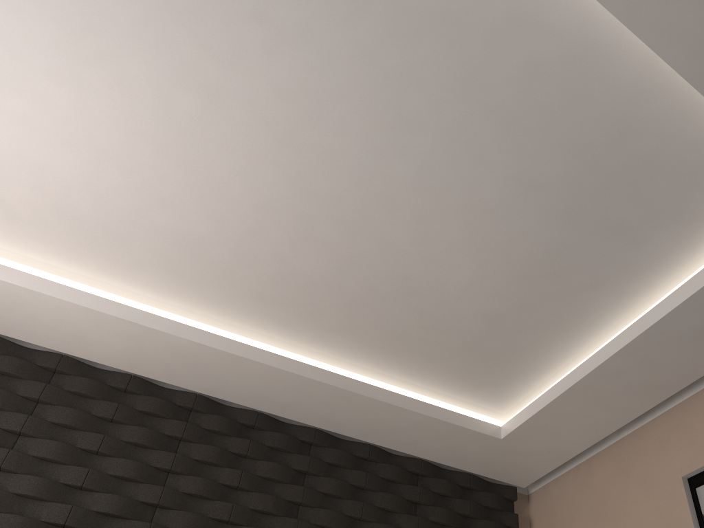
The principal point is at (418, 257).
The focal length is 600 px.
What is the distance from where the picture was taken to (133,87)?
96.8 inches

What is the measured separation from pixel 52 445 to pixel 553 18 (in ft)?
10.8

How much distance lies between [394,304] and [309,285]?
48 cm

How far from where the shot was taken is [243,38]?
2.27 metres

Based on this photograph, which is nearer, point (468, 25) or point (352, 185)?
point (468, 25)

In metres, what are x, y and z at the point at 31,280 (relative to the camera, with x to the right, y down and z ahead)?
(-2.05, 0.12, 3.19)

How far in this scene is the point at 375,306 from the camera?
11.1 ft

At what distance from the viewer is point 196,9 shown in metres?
2.21

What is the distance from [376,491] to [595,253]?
220cm

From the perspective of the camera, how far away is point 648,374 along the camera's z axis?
3.38 meters

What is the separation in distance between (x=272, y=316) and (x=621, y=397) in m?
2.10

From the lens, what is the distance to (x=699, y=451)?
10.9 feet

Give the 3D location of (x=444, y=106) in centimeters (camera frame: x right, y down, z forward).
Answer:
(11, -61, 244)

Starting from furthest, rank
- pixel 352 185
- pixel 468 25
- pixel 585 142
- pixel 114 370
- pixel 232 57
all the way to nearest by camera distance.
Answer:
pixel 114 370, pixel 352 185, pixel 585 142, pixel 232 57, pixel 468 25

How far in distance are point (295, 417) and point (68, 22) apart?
2628mm

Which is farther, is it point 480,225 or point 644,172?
point 480,225

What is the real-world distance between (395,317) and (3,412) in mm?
2184

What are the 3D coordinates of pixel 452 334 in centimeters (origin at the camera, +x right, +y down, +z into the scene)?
(19, 45, 352)

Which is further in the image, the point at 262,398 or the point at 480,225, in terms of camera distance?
the point at 262,398

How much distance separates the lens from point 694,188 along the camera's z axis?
266 centimetres

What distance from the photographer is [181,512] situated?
133 inches

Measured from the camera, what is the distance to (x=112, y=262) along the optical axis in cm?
325

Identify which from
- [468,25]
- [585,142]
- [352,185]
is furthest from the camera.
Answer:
[352,185]
